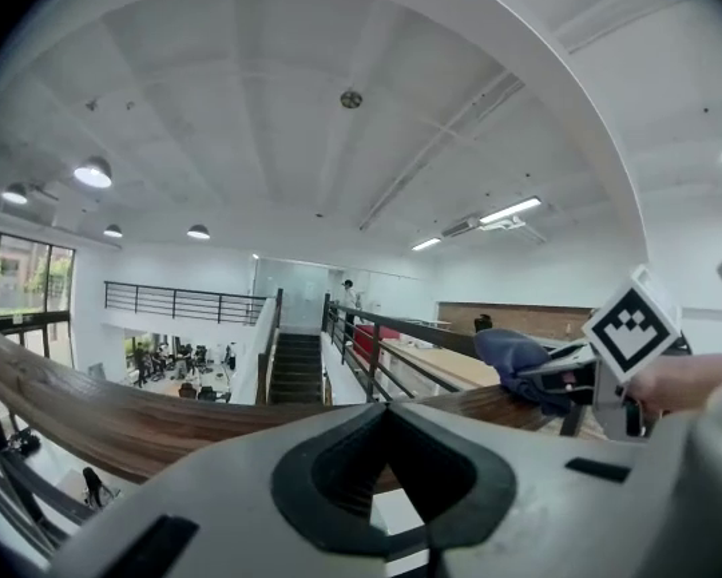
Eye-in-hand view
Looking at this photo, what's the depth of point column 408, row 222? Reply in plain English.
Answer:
The z-distance from the camera to point column 408, row 222 is 5.34 meters.
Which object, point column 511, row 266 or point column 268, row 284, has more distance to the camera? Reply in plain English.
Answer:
Of point column 511, row 266 and point column 268, row 284, the one with the larger depth is point column 268, row 284.
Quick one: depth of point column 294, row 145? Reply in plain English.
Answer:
Seen from the camera, point column 294, row 145 lies at a depth of 3.13 meters.
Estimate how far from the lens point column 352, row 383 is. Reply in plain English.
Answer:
From the viewpoint of this photo, point column 352, row 383 is 2.40 meters away.
